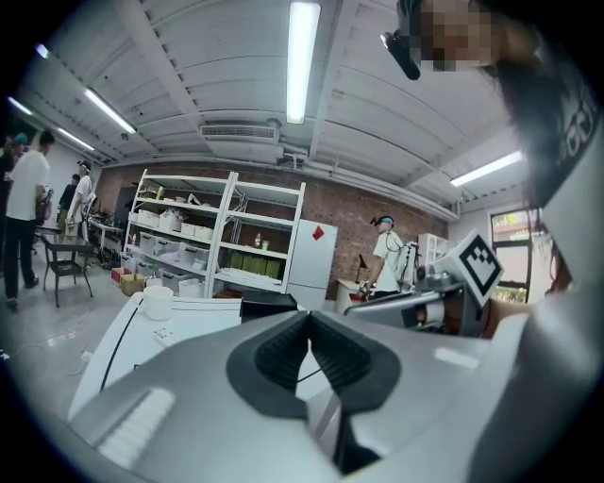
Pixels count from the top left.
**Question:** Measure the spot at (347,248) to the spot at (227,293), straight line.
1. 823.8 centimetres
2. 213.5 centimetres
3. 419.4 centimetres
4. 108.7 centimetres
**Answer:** 2.

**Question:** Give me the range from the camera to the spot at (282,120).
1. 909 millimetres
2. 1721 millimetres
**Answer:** 2.

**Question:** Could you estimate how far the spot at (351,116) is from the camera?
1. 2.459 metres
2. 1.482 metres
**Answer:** 2.

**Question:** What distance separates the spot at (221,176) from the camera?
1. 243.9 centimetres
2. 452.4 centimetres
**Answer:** 1.

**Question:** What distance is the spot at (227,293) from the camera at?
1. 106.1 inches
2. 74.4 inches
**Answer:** 2.

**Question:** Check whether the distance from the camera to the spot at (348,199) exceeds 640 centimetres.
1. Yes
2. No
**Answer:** 2.

